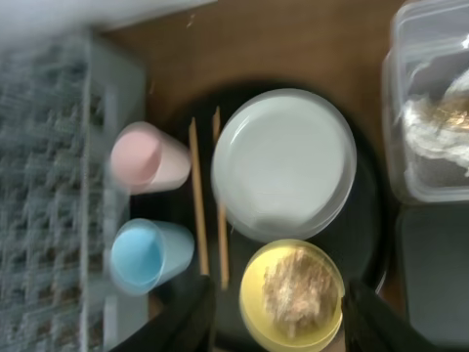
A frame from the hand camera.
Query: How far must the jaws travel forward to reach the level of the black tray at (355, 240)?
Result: 24 cm.
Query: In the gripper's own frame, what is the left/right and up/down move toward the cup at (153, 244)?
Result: 16 cm left and 18 cm down.
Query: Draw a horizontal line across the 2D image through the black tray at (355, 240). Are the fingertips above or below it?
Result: Below.
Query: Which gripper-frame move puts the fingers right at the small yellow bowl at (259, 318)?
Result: 2 cm left, 24 cm down and 20 cm forward.
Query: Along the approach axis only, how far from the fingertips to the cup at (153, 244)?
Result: 26 cm.
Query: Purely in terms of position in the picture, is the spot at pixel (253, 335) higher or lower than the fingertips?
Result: Lower.
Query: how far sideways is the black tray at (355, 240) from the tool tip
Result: 9 cm right.
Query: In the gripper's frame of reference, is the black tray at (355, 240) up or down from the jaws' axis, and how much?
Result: 16 cm down.
